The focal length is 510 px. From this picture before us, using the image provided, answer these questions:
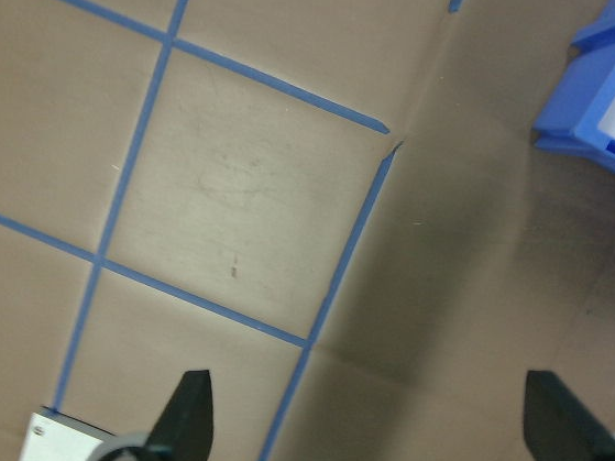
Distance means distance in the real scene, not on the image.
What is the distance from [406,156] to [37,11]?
1.289 ft

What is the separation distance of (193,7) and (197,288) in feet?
0.929

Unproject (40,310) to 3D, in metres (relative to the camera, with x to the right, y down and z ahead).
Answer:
(-0.293, 0.088, 0.566)

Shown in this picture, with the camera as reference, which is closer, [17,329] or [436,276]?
[436,276]

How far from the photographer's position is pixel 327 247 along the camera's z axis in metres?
0.521

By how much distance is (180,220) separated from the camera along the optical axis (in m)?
0.531

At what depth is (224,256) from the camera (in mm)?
534

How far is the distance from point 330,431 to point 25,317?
358 mm

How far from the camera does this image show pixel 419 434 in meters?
0.549

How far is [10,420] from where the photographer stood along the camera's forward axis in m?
0.596

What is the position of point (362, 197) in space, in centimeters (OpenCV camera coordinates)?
(5.5, -3.3, 50.8)

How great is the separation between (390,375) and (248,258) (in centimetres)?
19.5

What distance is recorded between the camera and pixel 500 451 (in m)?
0.544

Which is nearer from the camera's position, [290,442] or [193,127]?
[193,127]

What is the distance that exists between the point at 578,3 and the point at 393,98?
0.610 feet

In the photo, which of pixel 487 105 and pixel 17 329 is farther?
pixel 17 329

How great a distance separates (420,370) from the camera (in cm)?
53.6

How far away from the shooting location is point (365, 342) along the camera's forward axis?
1.759 feet

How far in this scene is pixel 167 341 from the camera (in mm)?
558

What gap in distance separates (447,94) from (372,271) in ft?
0.620

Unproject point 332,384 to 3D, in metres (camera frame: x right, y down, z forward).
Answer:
(0.027, 0.165, 0.548)
